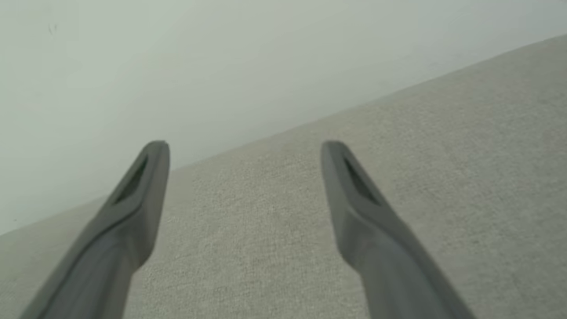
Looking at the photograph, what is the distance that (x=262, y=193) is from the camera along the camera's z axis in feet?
1.256

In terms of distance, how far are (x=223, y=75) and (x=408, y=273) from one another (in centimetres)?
60.9

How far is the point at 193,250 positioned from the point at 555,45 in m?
0.452

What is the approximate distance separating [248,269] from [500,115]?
10.27 inches

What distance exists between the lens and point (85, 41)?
0.609 meters

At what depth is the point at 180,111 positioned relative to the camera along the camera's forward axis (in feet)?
2.227

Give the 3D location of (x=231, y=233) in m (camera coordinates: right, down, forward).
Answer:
(-0.047, 0.067, 0.349)

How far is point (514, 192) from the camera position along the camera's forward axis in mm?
283

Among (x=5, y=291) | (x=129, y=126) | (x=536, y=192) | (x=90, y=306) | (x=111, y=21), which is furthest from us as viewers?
(x=129, y=126)

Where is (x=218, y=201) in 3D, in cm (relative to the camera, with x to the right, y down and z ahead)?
(-6.9, 4.4, 40.4)

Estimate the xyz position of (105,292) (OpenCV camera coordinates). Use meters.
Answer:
(-0.033, 0.025, 0.069)

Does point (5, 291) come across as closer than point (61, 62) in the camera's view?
Yes

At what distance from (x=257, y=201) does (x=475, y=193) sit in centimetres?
18.5

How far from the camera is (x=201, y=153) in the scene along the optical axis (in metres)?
0.721

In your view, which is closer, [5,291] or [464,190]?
[464,190]

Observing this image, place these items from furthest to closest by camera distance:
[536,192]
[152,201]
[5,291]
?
[5,291]
[536,192]
[152,201]

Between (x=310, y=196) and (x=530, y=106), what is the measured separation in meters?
0.211

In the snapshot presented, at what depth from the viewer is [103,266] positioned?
71 millimetres

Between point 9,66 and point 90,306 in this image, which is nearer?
point 90,306

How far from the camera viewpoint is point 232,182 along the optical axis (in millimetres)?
429

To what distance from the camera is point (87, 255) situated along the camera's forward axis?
71mm

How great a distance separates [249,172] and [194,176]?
93mm

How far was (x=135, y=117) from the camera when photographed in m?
0.685
